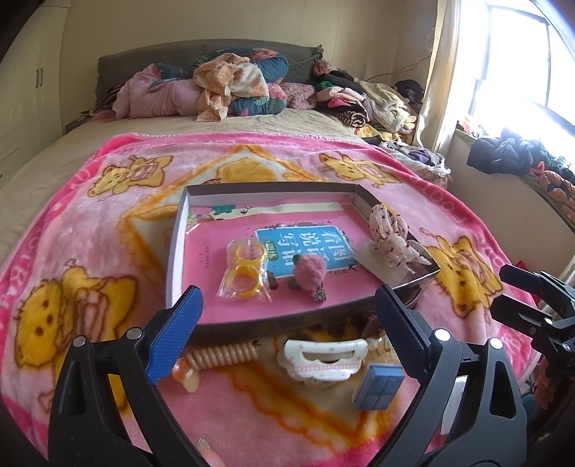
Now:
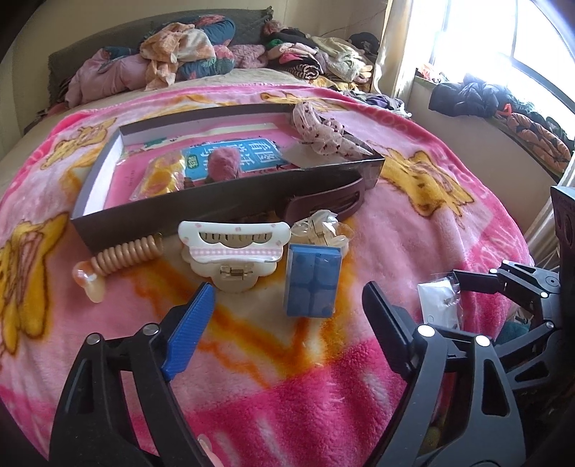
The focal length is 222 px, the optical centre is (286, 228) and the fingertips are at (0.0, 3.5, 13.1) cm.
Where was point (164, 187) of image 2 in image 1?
[253, 288]
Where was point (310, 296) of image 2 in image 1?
[377, 399]
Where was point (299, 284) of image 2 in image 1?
[372, 392]
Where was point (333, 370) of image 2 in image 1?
[379, 442]
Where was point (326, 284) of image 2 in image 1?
[389, 392]
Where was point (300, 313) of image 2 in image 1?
[367, 408]
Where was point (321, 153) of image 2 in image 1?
[393, 266]
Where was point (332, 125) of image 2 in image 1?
[399, 226]
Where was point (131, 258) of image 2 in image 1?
[231, 360]
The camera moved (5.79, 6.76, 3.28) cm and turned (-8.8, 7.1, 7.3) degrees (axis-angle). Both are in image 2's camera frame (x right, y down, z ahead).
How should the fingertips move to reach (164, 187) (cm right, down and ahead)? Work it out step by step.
Same point in image 1: (253, 288)
Lens distortion: too large to triangulate
Estimated depth ≈ 17.7 cm
Right of the camera ≈ -11.1 cm
Down from the camera ≈ -3.7 cm
Offset = (right, down, depth) - fingertips = (-11.1, -3.7, 17.7) - (0.0, 3.5, 13.1) = (-11.1, -7.2, 4.6) cm
Between the fingers? no
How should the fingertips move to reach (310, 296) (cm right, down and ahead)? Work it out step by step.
Same point in image 1: (377, 399)
Lens distortion: too large to triangulate
Estimated depth ≈ 12.2 cm
Right of the camera ≈ 1.4 cm
Down from the camera ≈ 3.9 cm
Offset = (right, down, depth) - fingertips = (1.4, 3.9, 12.2) - (0.0, 3.5, 13.1) = (1.4, 0.4, -0.9) cm
Between the fingers? yes
